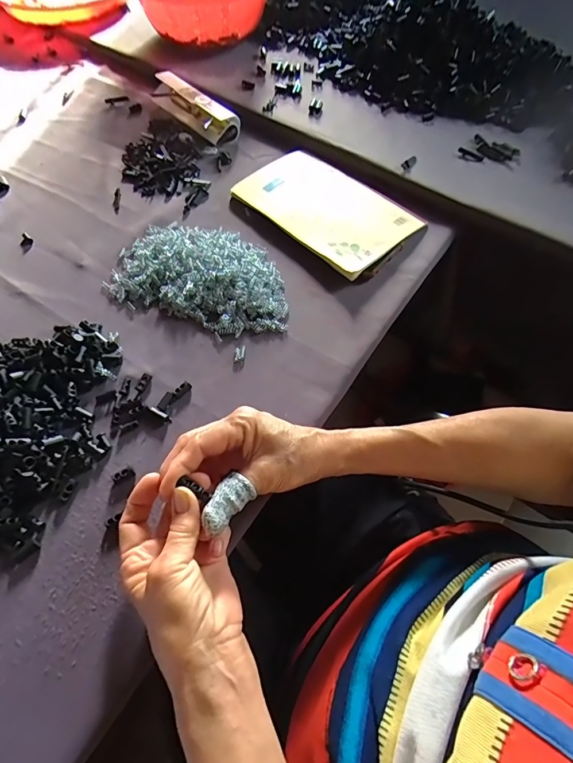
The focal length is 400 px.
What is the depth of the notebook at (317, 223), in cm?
48.9
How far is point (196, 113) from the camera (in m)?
0.55
